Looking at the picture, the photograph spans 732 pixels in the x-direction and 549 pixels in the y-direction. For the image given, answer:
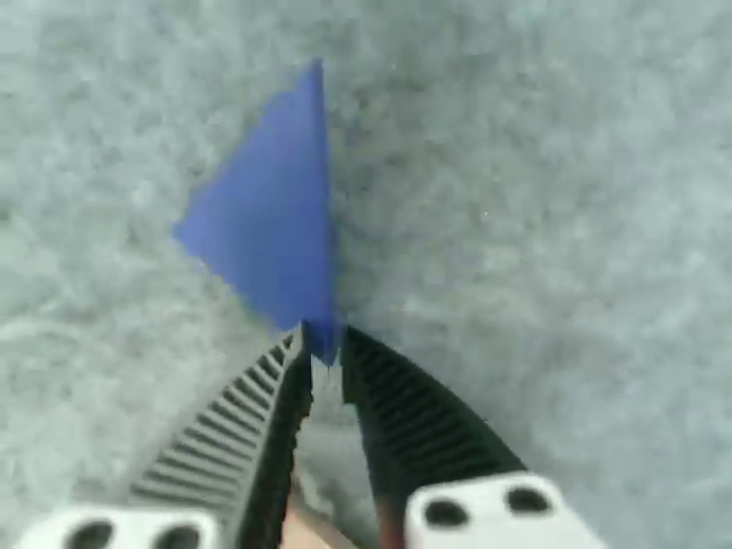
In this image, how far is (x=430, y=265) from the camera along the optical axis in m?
0.130

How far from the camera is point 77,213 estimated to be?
116mm

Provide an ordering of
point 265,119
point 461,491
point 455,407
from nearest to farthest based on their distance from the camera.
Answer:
1. point 461,491
2. point 455,407
3. point 265,119

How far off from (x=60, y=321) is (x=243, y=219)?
1.89 inches

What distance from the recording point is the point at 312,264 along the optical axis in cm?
12.1

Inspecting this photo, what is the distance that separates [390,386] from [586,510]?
0.078 m

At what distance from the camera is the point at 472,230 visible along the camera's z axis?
0.424 ft

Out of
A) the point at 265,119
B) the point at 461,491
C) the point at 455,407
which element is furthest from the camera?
the point at 265,119

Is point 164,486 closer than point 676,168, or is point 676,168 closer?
point 164,486

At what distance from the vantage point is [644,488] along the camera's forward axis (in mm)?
140

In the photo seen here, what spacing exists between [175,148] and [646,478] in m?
0.148

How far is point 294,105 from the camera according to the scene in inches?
4.68

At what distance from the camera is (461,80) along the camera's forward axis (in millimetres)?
123

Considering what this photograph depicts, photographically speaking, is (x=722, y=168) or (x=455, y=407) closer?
(x=455, y=407)

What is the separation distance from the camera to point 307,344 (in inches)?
4.67

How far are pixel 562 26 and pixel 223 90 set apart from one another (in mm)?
81

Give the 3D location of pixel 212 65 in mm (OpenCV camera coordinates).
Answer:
(-35, -49, 118)

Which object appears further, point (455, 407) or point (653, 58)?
point (653, 58)

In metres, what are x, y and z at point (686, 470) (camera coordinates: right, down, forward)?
(0.087, 0.052, 0.140)

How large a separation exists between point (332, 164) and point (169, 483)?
0.253 feet

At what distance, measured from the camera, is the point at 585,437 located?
0.450ft

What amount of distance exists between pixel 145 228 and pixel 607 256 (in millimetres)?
113

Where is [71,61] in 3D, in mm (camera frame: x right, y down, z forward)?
(-66, -49, 116)
